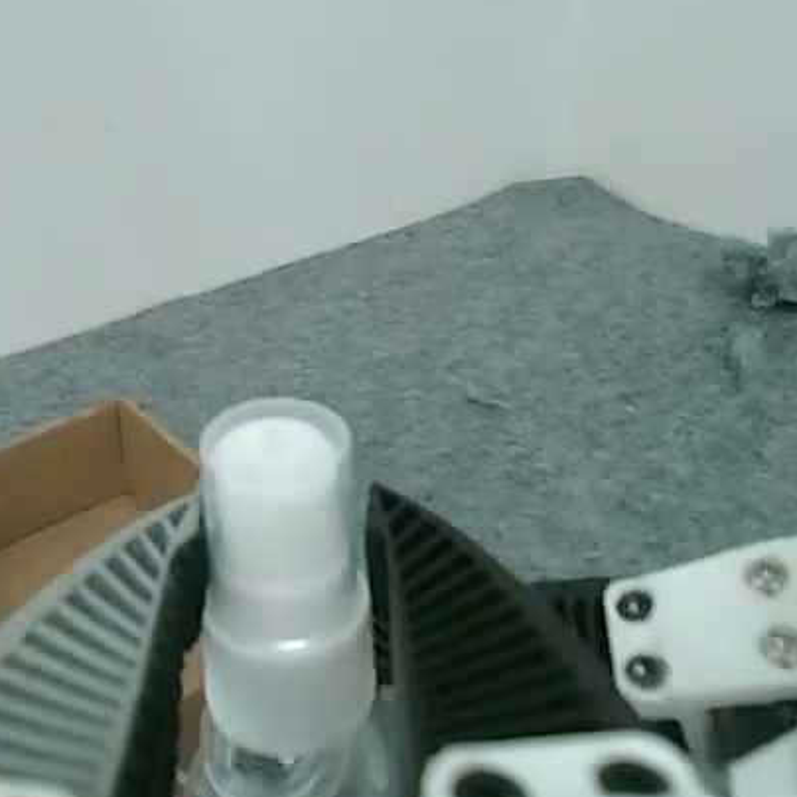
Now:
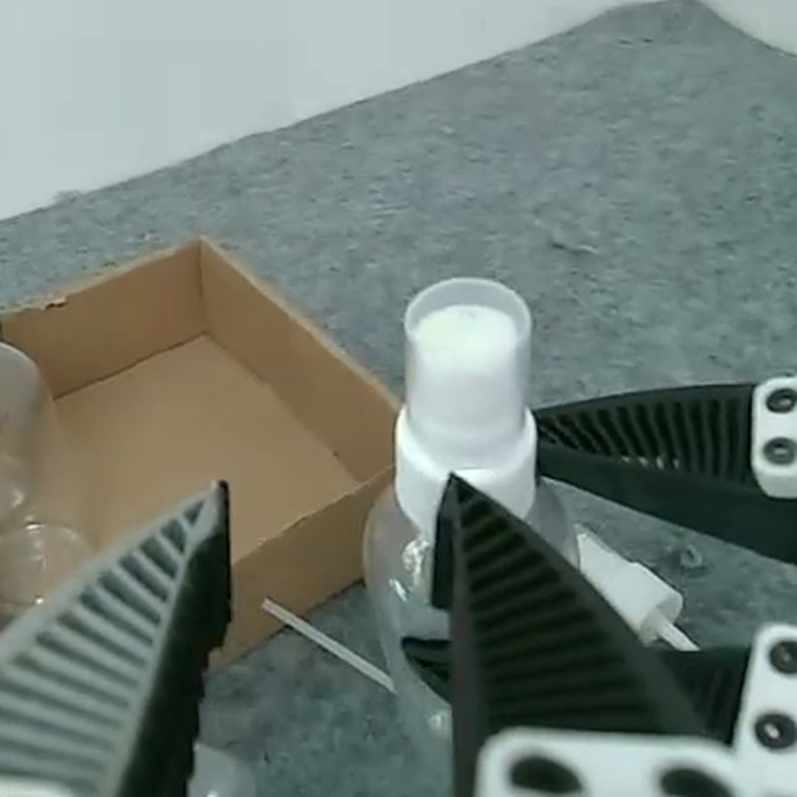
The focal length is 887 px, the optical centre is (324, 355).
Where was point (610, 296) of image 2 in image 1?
[521, 448]
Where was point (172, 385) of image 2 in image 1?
[86, 548]
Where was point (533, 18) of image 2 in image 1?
[440, 193]
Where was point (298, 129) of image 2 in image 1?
[220, 293]
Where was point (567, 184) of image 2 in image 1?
[476, 343]
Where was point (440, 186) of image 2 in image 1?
[357, 345]
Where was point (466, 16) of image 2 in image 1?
[377, 191]
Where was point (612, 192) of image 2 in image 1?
[518, 349]
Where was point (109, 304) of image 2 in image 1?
[22, 466]
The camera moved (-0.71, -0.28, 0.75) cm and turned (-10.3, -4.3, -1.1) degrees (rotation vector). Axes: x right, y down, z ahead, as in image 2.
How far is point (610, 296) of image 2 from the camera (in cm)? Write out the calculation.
Same point in image 1: (521, 448)
Lens distortion: small
With the camera's turn undone = (521, 448) rotated by (10.3, 4.3, 1.1) degrees = (591, 293)
Parallax in x = 591 - 610 = -19 px
Pixels from centre = 591 - 324 = 267 px
Depth = (focal length · move right - pixels from centre · move ahead) / parallax = (887 · (-0.71) - 267 · 0.75) / (-19) = (-629.77 - 200.25) / (-19) = -830.02 / (-19) = 43.7 cm
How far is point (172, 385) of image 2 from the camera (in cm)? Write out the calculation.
Same point in image 1: (86, 548)
Lens distortion: small
With the camera's turn undone = (86, 548) rotated by (10.3, 4.3, 1.1) degrees = (159, 380)
Parallax in x = 159 - 172 = -13 px
Pixels from centre = 159 - 324 = -165 px
Depth = (focal length · move right - pixels from centre · move ahead) / parallax = (887 · (-0.71) - (-165) · 0.75) / (-13) = (-629.77 - (-123.75)) / (-13) = -506.02 / (-13) = 38.9 cm
